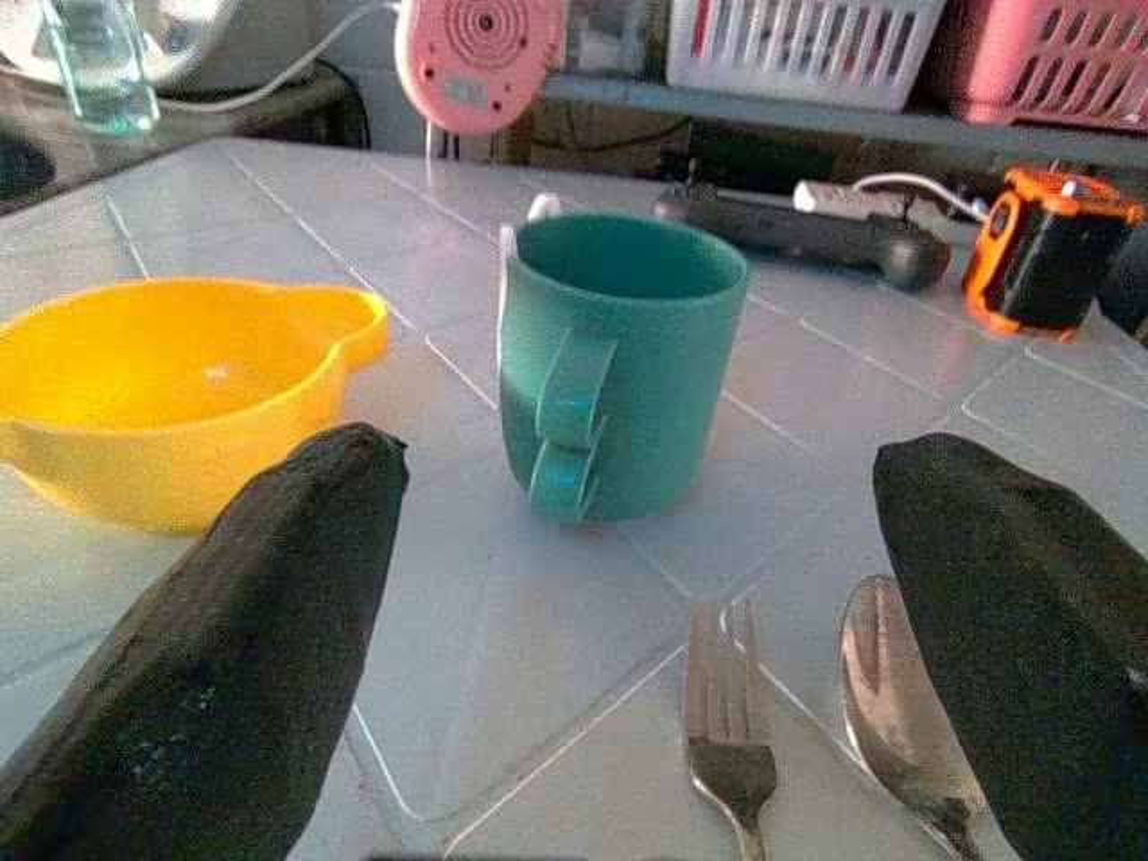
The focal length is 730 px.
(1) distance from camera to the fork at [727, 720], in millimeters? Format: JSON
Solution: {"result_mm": 184}
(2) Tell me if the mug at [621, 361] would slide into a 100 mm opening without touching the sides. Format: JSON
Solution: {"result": true}
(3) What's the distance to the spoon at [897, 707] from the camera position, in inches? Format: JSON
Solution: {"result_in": 7.1}
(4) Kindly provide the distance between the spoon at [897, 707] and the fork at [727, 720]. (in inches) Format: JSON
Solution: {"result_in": 1.7}
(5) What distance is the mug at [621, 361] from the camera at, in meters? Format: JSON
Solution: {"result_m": 0.198}
